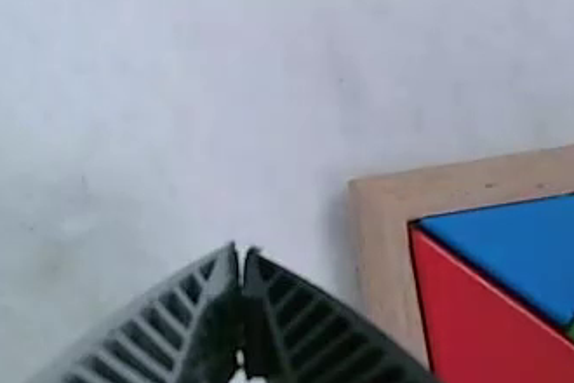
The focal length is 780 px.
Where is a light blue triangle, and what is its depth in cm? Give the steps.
Pixel: (548, 248)
Edges: (538, 201), (557, 323)
Apparent size = √((557 − 538)² + (323 − 201)²) = 123 px
Actual size ≈ 2.3 cm
Depth = focal length × actual size / apparent size = 780 × 2.3 / 123 = 14.6 cm
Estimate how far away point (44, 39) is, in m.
0.170
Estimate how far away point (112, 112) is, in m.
0.167
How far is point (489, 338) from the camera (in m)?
0.147
